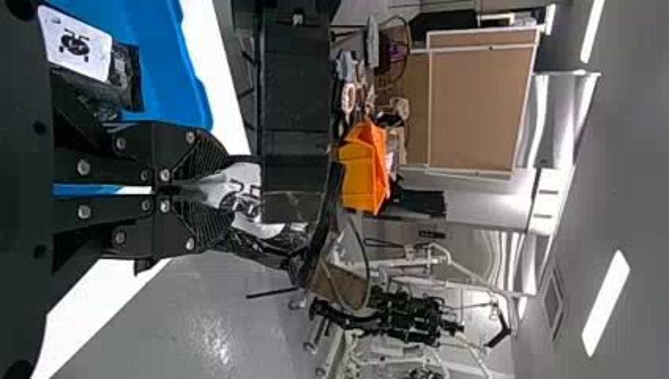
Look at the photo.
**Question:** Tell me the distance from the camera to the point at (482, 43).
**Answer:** 9.7 ft

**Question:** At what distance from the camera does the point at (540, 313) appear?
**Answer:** 16.0 ft

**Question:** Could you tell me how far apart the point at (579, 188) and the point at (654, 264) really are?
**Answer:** 4.9 ft

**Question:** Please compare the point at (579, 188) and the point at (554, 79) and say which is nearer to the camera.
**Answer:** the point at (554, 79)

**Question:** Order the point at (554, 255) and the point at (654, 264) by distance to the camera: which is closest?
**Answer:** the point at (654, 264)

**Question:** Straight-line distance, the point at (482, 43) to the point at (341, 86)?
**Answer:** 7.4 ft

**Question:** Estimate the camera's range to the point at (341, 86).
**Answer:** 4.2 ft

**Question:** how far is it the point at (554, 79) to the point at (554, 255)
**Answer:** 7.9 ft

